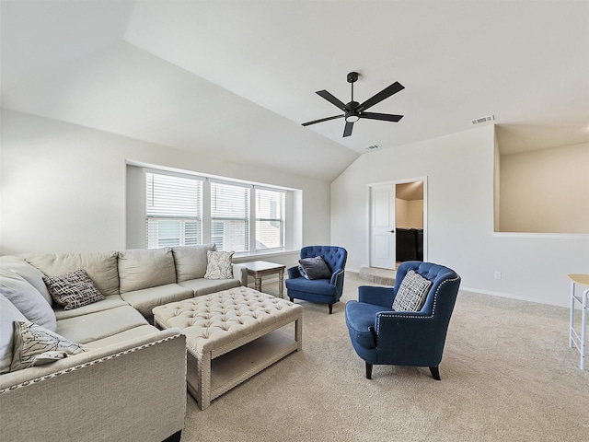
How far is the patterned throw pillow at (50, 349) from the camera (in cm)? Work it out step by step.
Edges: (11, 349), (84, 349)
Physical span ≈ 32.6 cm
Apparent span = 84 - 11 = 73 px
Focal length ≈ 240 px
Distance = focal length × physical span / apparent span = 240 × 32.6 / 73 = 107.2 cm
